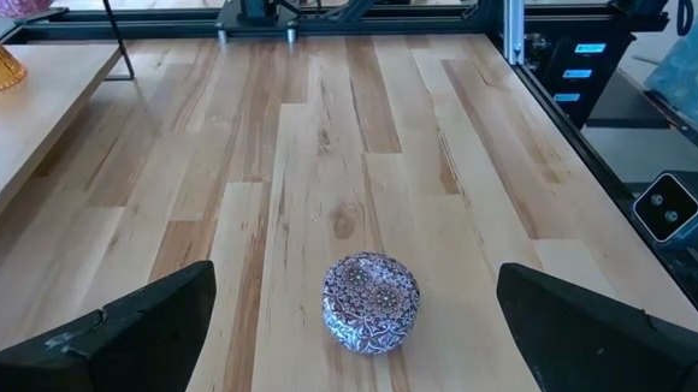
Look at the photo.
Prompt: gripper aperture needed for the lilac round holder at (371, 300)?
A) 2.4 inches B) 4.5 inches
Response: A

